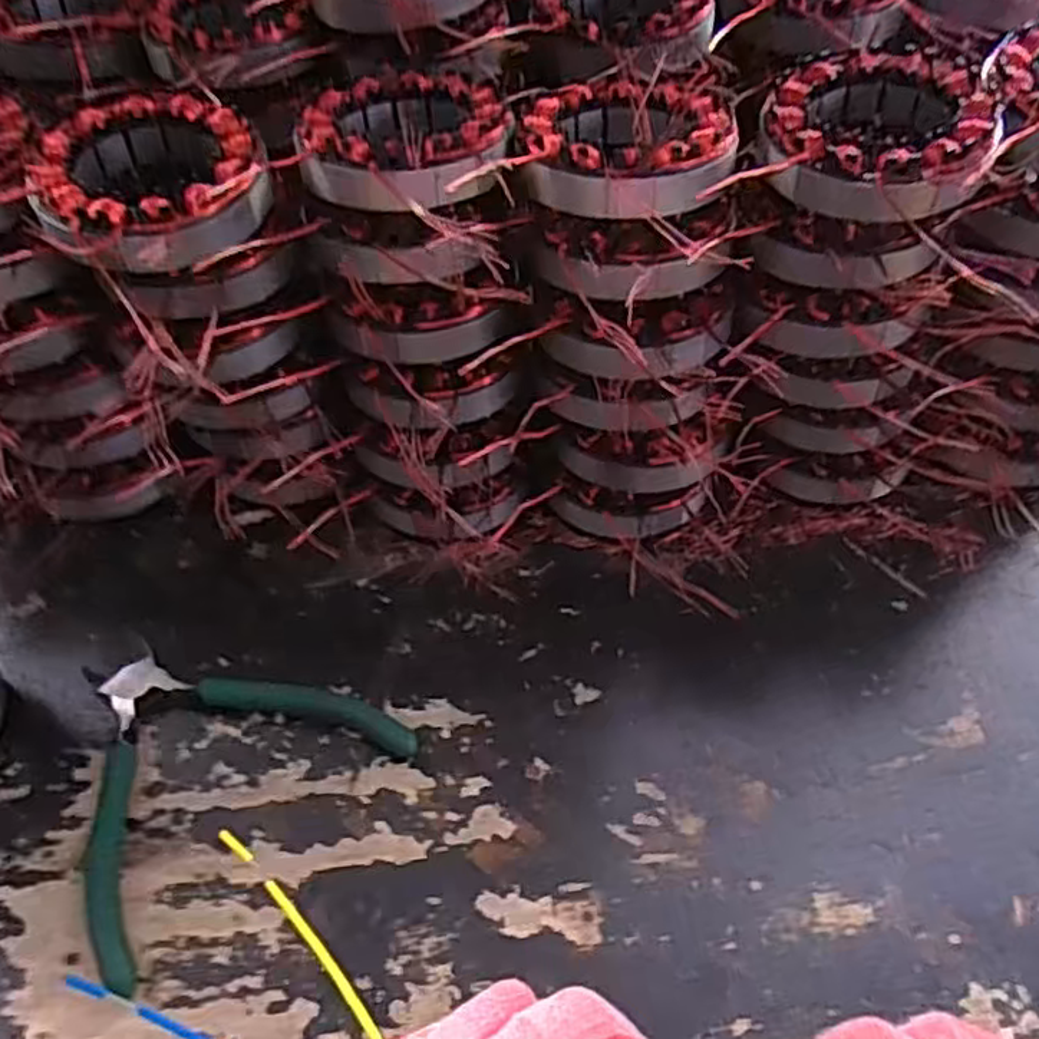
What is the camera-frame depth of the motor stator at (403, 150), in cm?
35.9
